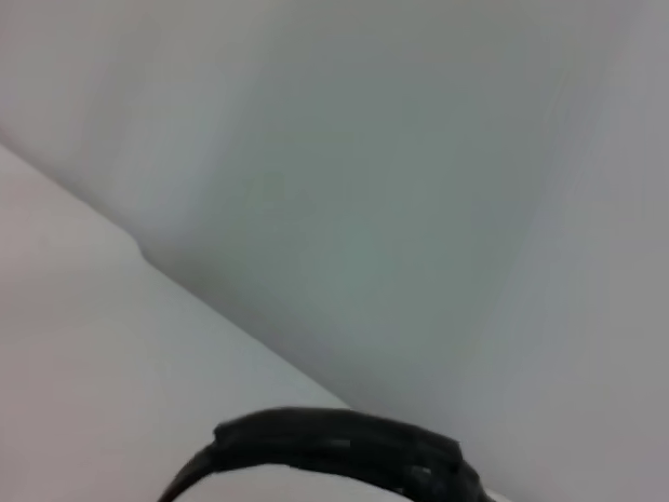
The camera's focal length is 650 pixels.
- Depth difference? the point at column 306, row 213 vs. the point at column 76, row 350. A rough figure will do.
- approx. 114 millimetres
- Pick the farther one: the point at column 550, row 382 or the point at column 279, row 218.
- the point at column 279, row 218
- Depth to the point at column 196, row 168, please. A rough figure will do.
- approx. 605 millimetres
- For this image, is the point at column 291, row 379 less than 300 millimetres away from the camera?
- no
- From where this photo was taken, how far away is the point at column 526, row 379? A rough figure will do.
- approx. 465 millimetres
- What is the distance between the point at column 526, row 379 and the point at column 550, row 382, measured point to point? A rough figure will do.
- approx. 16 millimetres
